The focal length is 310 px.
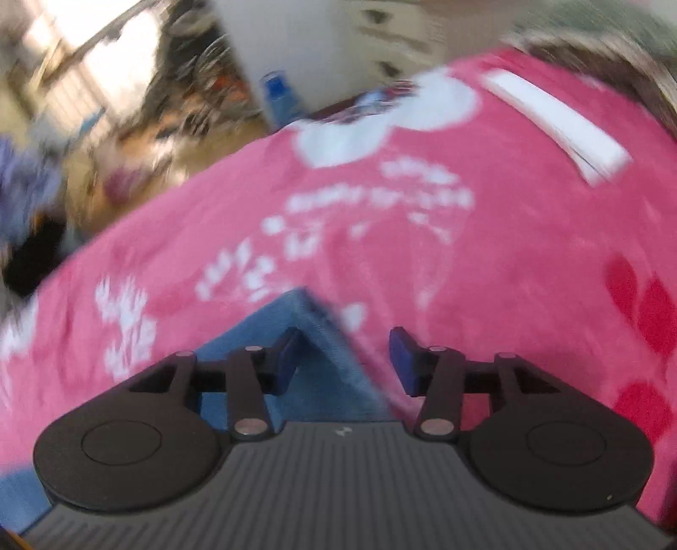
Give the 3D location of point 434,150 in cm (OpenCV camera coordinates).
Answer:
(7.0, -9.7, 22.8)

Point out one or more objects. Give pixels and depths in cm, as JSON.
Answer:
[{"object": "pink blanket", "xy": [464, 262], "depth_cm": 17.4}, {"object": "jeans", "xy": [309, 335], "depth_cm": 14.2}]

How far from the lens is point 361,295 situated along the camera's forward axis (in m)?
0.18

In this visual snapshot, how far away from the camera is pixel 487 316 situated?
0.15 meters

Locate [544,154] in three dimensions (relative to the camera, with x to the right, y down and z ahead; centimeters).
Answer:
(15.6, -9.3, 19.8)

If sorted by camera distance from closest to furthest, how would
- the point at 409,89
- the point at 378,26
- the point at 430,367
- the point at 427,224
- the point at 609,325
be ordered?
the point at 430,367, the point at 609,325, the point at 427,224, the point at 409,89, the point at 378,26

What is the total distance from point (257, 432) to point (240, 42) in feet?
3.57

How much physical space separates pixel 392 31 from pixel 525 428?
36.26 inches

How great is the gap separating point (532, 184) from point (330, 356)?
0.18 meters

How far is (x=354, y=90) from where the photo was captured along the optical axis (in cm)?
100.9

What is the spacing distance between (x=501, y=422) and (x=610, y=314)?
0.459 ft

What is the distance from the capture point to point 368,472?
47 millimetres

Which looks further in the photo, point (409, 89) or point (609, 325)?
point (409, 89)

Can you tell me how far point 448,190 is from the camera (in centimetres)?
20.5

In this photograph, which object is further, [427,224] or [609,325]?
[427,224]

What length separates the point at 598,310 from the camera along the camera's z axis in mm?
135

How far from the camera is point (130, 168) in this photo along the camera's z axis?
1.42 meters

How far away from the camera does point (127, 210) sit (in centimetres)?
136.2
